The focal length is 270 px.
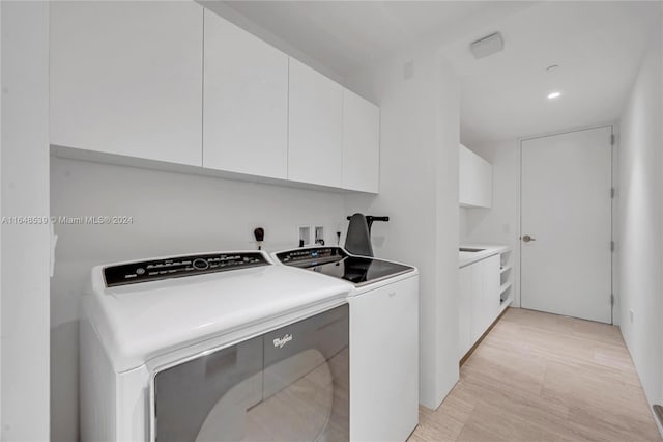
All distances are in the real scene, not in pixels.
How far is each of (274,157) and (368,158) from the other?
81cm

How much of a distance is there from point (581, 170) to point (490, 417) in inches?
126

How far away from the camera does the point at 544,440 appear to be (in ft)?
4.89

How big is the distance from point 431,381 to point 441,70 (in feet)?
6.76

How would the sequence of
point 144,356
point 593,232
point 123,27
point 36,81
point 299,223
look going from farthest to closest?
point 593,232
point 299,223
point 123,27
point 144,356
point 36,81

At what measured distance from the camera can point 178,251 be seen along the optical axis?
1.28 m

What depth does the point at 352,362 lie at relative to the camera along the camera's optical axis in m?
1.10

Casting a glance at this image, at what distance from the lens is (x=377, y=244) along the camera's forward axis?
2.01 m

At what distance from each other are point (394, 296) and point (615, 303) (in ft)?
11.4

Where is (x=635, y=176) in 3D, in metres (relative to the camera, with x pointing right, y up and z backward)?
(2.39, 0.35, -2.09)

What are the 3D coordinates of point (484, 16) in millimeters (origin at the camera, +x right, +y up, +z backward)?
(871, 1166, -1513)

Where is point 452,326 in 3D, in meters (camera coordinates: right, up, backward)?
(0.87, -0.75, -1.91)

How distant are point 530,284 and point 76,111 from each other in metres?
4.60

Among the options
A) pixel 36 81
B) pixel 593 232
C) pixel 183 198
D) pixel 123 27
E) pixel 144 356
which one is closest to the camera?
pixel 36 81

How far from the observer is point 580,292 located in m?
3.27

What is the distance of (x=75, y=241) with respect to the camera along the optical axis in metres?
1.02

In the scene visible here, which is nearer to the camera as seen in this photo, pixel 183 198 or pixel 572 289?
pixel 183 198

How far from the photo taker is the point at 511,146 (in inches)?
146

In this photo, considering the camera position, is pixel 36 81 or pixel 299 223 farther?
pixel 299 223

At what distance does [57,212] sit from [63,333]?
0.47 meters

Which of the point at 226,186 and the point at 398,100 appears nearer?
the point at 226,186

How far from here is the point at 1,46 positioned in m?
0.38

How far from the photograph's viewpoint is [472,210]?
4105mm
